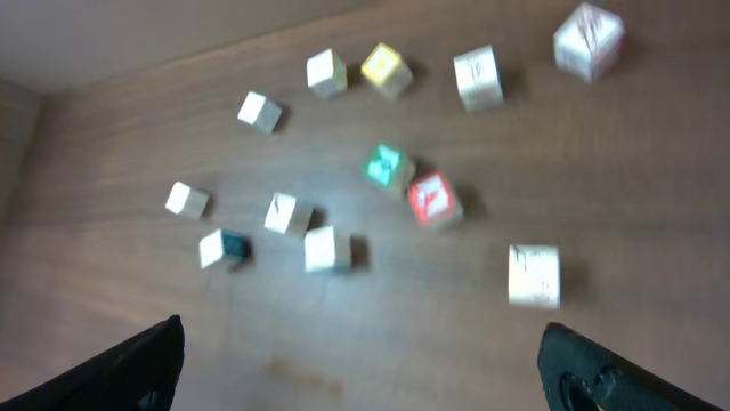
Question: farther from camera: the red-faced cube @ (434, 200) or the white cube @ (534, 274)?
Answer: the red-faced cube

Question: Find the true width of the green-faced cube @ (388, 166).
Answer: 4.1 centimetres

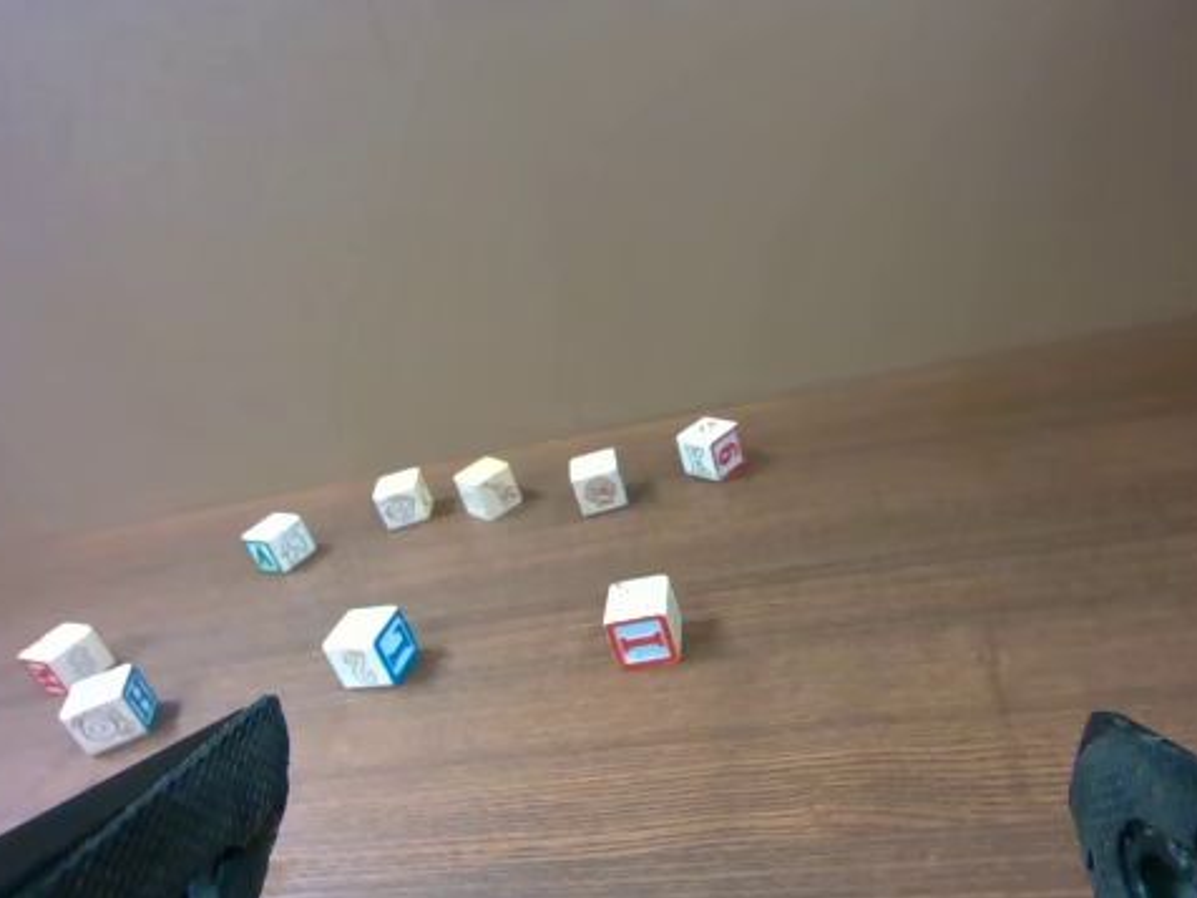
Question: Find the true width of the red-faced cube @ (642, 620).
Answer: 3.4 centimetres

